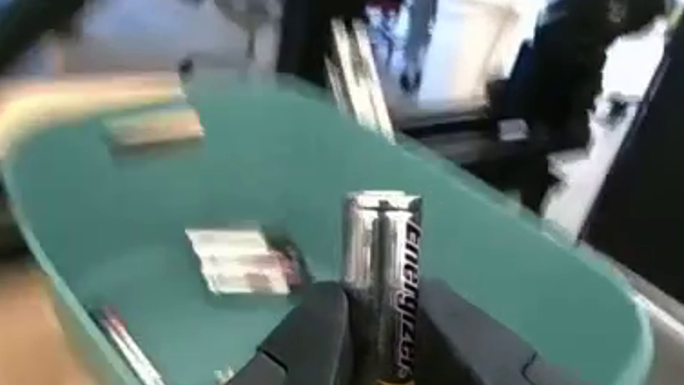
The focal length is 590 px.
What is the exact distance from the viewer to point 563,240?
0.215m

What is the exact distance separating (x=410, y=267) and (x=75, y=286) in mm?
186

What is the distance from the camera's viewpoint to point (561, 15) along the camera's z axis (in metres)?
0.417

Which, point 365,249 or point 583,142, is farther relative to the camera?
point 583,142

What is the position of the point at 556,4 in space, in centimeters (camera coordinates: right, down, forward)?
(15.2, -13.3, 42.3)

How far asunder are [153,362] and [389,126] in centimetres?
14.9

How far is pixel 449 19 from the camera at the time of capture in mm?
2339

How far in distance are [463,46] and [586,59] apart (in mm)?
2007

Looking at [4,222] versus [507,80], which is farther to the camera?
[507,80]

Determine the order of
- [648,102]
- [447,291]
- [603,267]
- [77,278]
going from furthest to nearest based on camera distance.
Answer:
[648,102] > [77,278] > [603,267] > [447,291]

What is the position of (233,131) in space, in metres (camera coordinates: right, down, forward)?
(-0.051, -0.028, 0.275)

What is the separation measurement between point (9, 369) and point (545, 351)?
0.200 m

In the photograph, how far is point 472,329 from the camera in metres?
0.080

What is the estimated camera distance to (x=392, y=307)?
3.80 inches

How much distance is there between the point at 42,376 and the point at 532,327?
185mm

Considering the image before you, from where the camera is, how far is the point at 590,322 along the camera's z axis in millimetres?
201

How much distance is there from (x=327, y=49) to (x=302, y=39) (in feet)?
0.047

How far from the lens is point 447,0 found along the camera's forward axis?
2.305 meters

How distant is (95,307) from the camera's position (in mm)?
235

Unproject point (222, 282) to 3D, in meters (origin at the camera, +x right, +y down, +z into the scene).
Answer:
(-0.054, 0.041, 0.264)

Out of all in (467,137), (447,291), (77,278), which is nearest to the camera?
(447,291)

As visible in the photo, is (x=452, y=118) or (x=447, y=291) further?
(x=452, y=118)

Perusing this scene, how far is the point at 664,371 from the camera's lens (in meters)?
1.394
